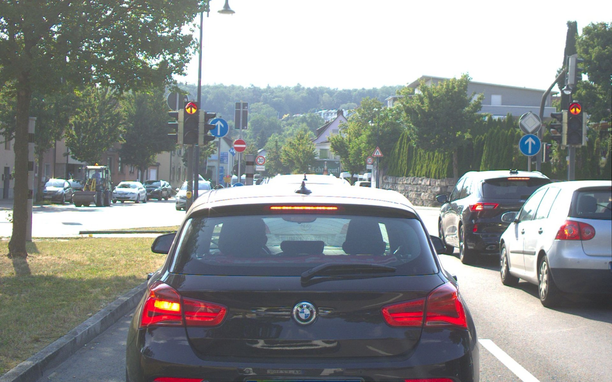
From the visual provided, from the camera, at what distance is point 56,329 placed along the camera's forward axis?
31.2ft

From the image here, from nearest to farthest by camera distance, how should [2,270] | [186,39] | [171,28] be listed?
[2,270]
[186,39]
[171,28]

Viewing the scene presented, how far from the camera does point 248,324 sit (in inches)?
190

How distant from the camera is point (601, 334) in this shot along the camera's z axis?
35.1 ft

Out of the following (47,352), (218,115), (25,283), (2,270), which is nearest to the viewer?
(47,352)

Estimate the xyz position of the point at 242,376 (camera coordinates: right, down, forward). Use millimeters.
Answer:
(-270, 822, 4772)

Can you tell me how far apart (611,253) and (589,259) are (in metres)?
0.25

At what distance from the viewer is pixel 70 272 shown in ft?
50.9

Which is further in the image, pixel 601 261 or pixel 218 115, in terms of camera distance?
pixel 218 115

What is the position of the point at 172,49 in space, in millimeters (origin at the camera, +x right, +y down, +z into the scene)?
(-1968, -2052, 16358)

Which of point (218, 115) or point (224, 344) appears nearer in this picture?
point (224, 344)

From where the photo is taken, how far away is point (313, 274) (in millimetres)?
4984

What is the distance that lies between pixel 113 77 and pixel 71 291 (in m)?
5.79

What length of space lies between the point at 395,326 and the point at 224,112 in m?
28.0

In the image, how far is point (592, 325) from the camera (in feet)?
36.5

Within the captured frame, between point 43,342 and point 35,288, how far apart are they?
4497 millimetres

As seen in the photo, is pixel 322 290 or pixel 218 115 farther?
pixel 218 115

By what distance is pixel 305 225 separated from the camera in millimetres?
5188

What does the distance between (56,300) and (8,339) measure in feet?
9.29

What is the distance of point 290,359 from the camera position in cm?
485

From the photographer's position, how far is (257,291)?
4899 millimetres

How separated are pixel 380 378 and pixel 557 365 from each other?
440 centimetres

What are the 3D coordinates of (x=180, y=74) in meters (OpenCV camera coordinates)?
(-1.91, -1.72, 16.84)
